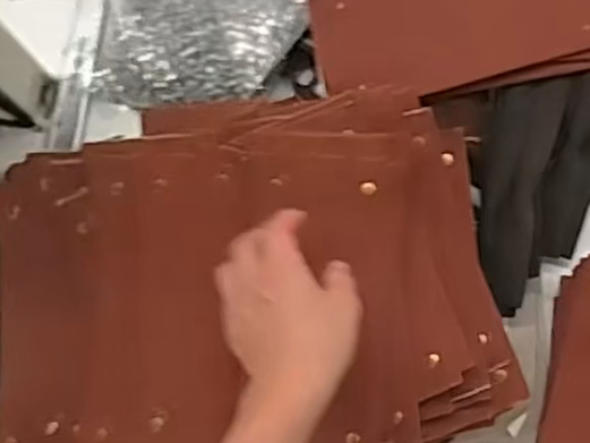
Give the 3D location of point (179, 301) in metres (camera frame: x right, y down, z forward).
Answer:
(-0.087, 0.067, 0.696)

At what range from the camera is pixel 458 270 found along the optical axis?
661 millimetres

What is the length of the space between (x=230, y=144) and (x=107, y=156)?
0.327 ft

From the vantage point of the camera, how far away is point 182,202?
70.2 centimetres

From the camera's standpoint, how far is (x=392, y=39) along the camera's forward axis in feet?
2.33

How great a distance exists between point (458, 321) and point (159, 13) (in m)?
0.38

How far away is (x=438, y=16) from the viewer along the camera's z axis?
2.297 ft

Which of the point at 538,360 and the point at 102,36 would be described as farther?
the point at 102,36

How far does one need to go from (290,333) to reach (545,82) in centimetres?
33.3

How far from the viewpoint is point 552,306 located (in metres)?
0.68

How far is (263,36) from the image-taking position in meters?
0.77

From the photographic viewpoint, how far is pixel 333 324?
21.68 inches

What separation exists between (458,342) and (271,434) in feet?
0.63

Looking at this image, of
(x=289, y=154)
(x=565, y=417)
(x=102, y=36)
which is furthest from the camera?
(x=102, y=36)

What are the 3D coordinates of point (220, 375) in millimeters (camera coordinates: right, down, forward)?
(-55, 124, 671)

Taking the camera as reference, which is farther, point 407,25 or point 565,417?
point 407,25

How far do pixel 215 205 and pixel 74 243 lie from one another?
0.13m

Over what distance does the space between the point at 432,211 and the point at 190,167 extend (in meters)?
0.20

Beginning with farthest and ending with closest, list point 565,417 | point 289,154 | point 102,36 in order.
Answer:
point 102,36 → point 289,154 → point 565,417

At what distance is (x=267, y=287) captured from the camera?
0.56m

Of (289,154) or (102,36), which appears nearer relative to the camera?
(289,154)

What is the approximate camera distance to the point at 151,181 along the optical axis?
0.71 meters

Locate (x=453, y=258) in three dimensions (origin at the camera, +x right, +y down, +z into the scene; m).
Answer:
(0.131, 0.030, 0.664)
